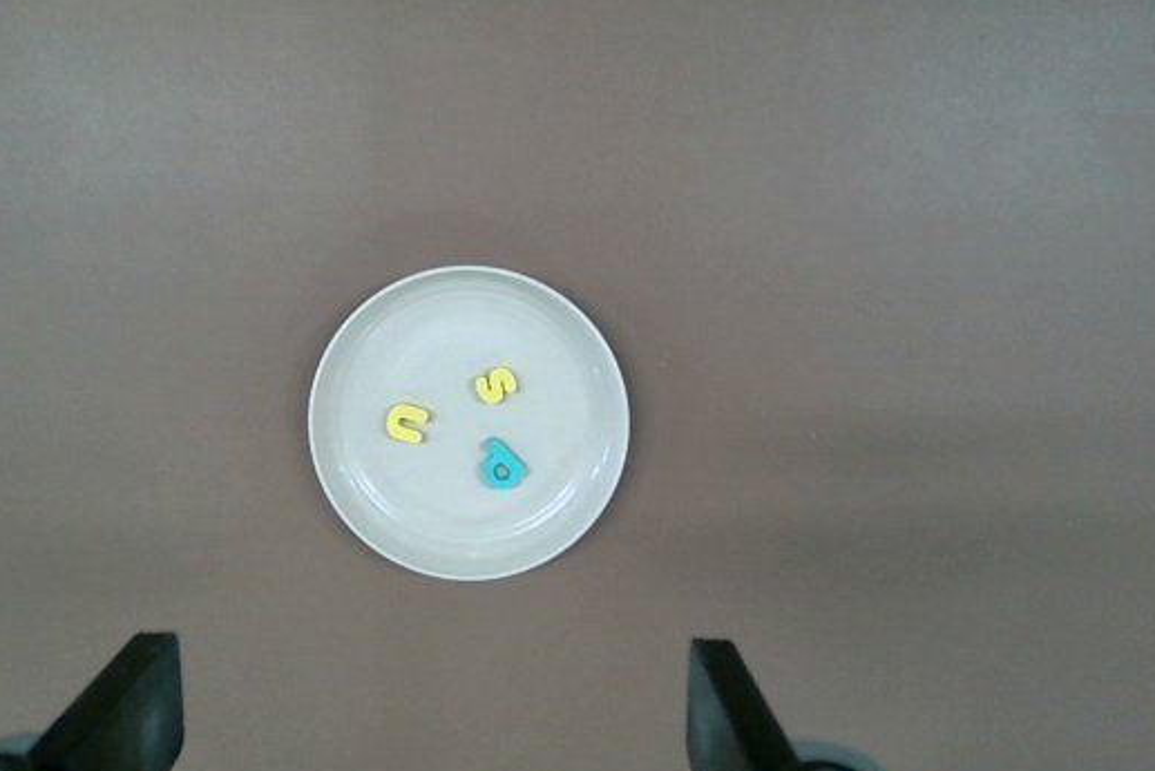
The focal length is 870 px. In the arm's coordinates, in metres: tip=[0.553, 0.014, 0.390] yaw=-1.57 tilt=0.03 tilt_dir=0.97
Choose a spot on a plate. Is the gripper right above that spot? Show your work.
Plate: pixel (465, 394)
Where the gripper would land: (493, 378)
Error right in the picture ≈ -0.018 m
Error up in the picture ≈ -0.010 m
Picture right, in the arm's axes = (cos(yaw), sin(yaw)) = (cos(-1.57), sin(-1.57)) = (0.001, -1.000)
Picture up, in the arm's axes = (-sin(yaw), cos(yaw)) = (1.000, 0.001)
Move = error right × picture right + error up × picture up = -0.018 × (0.001, -1.000) + (-0.010) × (1.000, 0.001) = (-0.010, 0.018) m
Goal = tip + move = (0.553, 0.014) + (-0.010, 0.018) = (0.543, 0.032) m
Length of the move = √((-0.010)² + 0.018²) = 0.021 m
Lined up (within 0.02 m)? 0.021 ≥ 0.02, so no
